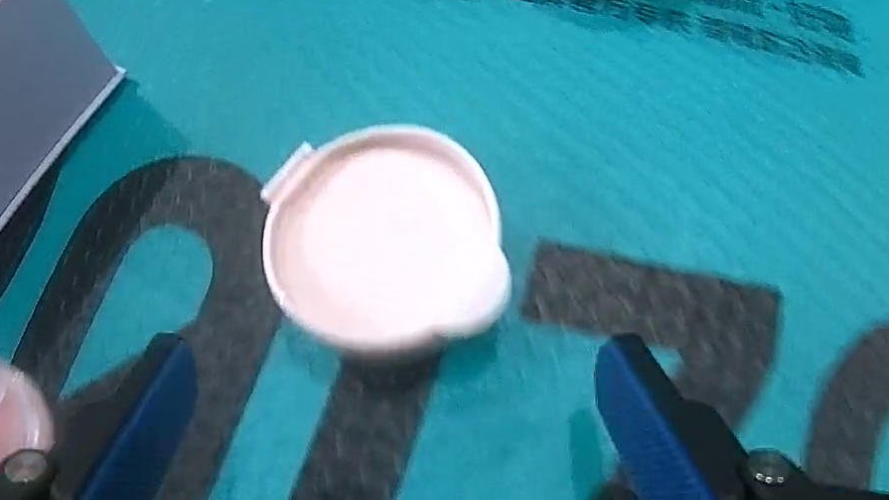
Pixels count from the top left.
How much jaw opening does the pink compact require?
To fit around the pink compact, the fingers should spread 5.8 cm.

